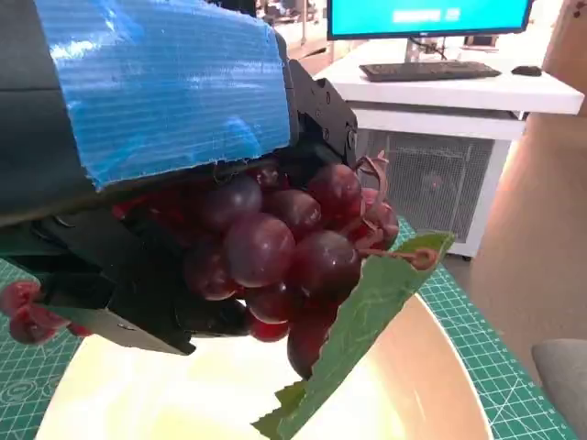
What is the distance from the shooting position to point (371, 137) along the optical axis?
1.201 metres

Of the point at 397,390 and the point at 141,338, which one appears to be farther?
the point at 397,390

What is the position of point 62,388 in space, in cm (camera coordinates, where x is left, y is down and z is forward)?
(12.6, 9.1, 19.6)

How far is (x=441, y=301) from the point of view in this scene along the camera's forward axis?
341 millimetres

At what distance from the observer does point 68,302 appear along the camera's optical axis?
86 millimetres

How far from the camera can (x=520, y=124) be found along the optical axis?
1.056 meters

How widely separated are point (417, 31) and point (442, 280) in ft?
3.326

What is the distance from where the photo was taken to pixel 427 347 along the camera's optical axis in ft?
0.790

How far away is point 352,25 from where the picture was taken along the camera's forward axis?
1110mm

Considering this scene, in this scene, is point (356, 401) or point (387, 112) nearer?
point (356, 401)

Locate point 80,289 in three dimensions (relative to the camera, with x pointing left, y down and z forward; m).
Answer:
(0.052, 0.016, 0.087)

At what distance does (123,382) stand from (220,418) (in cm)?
6.8

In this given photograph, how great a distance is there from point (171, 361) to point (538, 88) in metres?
1.222

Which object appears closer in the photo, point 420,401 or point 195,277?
point 195,277

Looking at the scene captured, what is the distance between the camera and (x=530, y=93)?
1004 mm

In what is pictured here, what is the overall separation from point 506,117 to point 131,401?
1204 millimetres

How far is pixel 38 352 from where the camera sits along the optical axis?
293mm

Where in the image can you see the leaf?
(368, 321)

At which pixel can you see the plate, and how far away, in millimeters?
(211,385), 261 millimeters

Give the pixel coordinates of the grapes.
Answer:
[274, 252]
